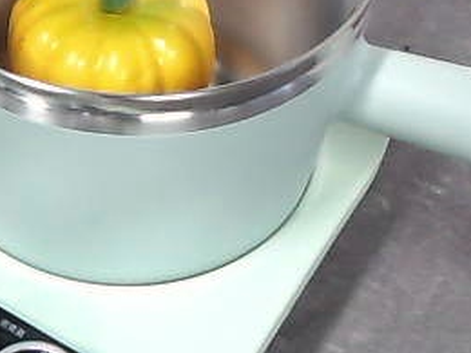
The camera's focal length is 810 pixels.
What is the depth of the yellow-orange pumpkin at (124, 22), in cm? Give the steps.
Actual size: about 7.4 cm
Edge pixels: (9, 22), (211, 22)
Size in pixels = 211 - 9 = 202 px
Distance from the camera = focal length * actual size / size in pixels = 810 * 7.4 / 202 = 29.7 cm
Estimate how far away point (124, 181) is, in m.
0.246
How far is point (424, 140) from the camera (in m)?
0.273
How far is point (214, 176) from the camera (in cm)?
25.0
